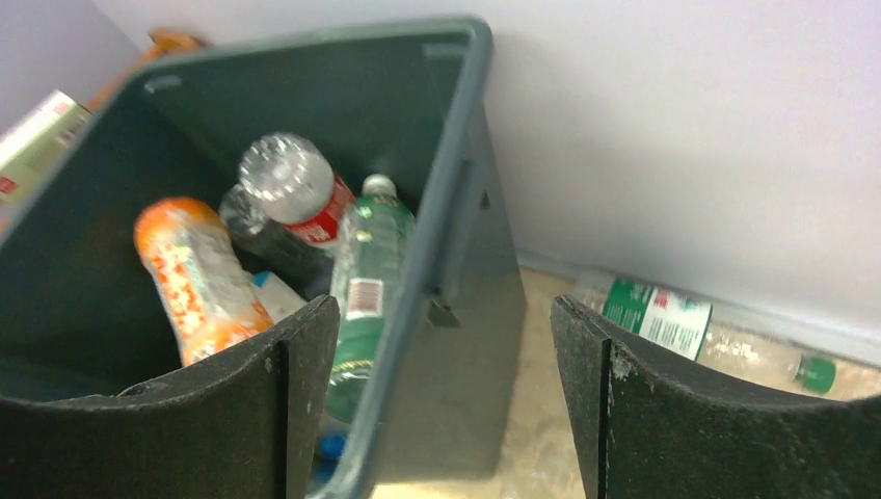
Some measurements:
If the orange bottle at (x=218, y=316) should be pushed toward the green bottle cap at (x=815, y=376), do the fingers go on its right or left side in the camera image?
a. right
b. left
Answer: b.
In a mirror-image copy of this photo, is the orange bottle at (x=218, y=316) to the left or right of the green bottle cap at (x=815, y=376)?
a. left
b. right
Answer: b.
